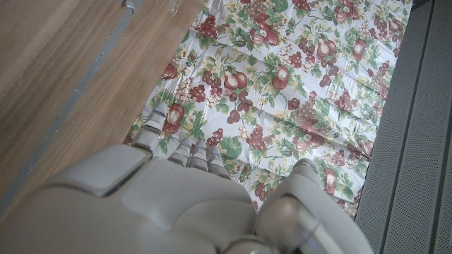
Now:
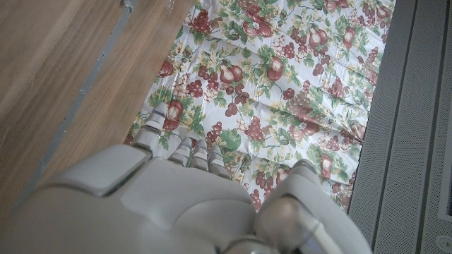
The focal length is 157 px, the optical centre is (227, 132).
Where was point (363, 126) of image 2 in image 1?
[371, 142]
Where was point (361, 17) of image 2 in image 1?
[372, 29]
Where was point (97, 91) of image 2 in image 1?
[94, 91]
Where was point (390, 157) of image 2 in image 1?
[399, 175]
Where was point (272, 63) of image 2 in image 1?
[278, 71]
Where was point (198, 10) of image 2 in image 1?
[205, 16]
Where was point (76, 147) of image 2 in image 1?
[69, 147]
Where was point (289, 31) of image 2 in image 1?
[297, 40]
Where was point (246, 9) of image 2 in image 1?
[254, 16]
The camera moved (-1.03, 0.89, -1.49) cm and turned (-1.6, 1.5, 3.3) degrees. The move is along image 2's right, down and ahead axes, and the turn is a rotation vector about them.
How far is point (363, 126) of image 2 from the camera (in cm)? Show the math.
Match in image 1: (371, 142)
Lens distortion: small
Corrected for the turn = (371, 142) rotated by (1.6, -1.5, -3.3) degrees = (364, 129)
Parallax in y = 129 − 126 = 3 px, too small to triangulate
Depth ≈ 70.3 cm
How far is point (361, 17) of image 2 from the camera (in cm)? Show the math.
Match in image 1: (372, 29)
Lens distortion: small, but non-square pixels can throw off triangulation
Depth ≈ 73.7 cm
